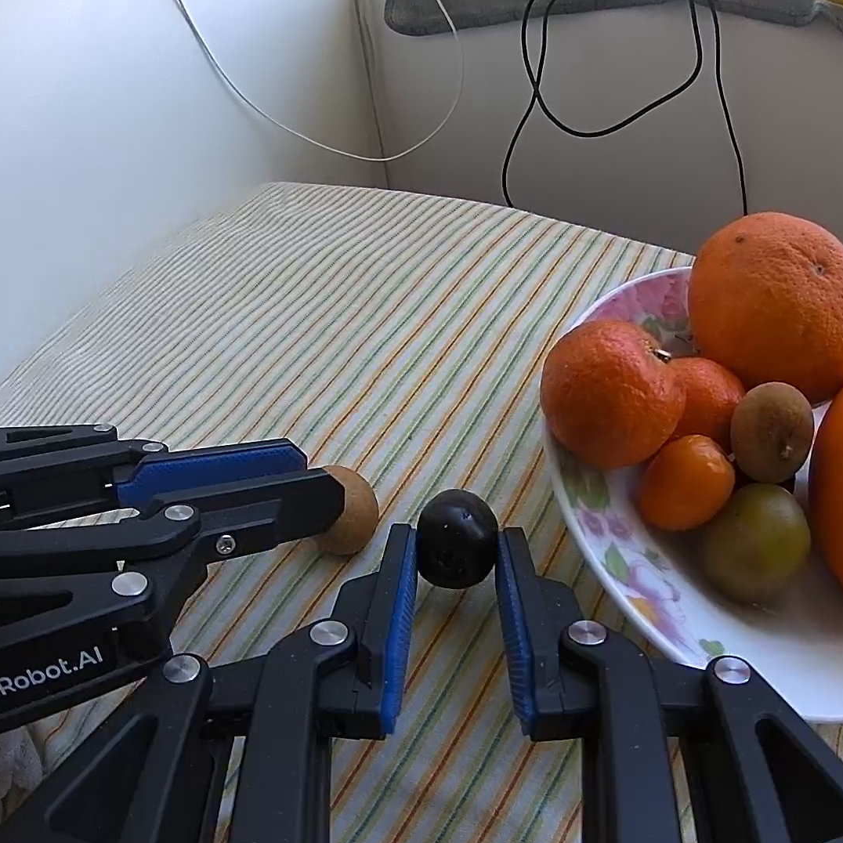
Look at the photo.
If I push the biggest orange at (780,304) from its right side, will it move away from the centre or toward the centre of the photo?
toward the centre
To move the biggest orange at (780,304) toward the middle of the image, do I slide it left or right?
left
